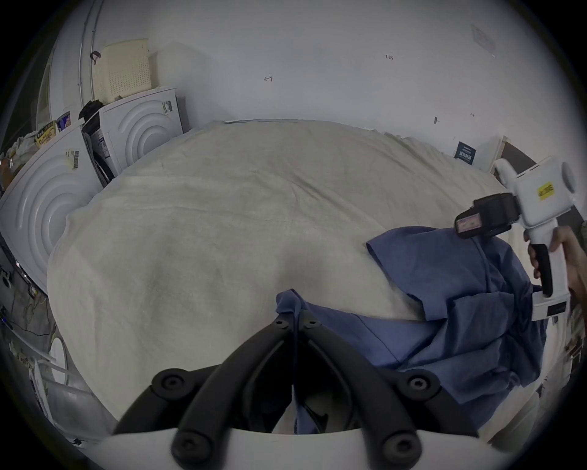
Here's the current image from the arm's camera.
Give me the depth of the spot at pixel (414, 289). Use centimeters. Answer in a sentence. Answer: Measured from the camera, the spot at pixel (414, 289) is 15.8 cm away.
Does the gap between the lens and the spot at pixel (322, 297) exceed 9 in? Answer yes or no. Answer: No.
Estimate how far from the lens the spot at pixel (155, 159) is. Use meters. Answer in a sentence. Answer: The depth of the spot at pixel (155, 159) is 0.461 m.
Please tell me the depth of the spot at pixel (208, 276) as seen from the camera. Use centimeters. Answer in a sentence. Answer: Relative to the camera, the spot at pixel (208, 276) sits at a depth of 17.5 cm.
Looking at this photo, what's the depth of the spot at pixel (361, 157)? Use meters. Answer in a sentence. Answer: The depth of the spot at pixel (361, 157) is 0.406 m.
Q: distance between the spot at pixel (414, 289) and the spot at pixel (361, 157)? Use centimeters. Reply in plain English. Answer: Straight-line distance, the spot at pixel (414, 289) to the spot at pixel (361, 157): 36.5 cm.
